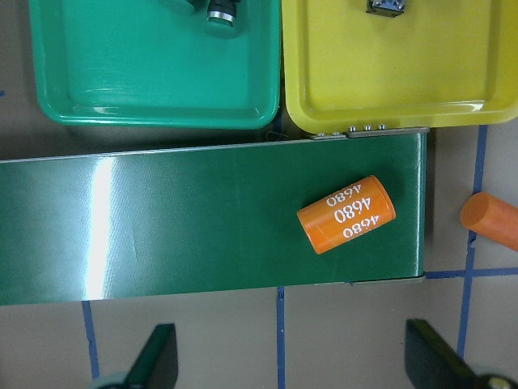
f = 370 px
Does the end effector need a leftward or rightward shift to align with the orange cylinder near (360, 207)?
right
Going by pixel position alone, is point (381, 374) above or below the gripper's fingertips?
below
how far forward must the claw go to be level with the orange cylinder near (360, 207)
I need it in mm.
193 millimetres
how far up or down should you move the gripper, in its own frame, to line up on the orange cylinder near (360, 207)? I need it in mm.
up 29 millimetres
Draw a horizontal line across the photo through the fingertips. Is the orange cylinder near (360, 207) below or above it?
above
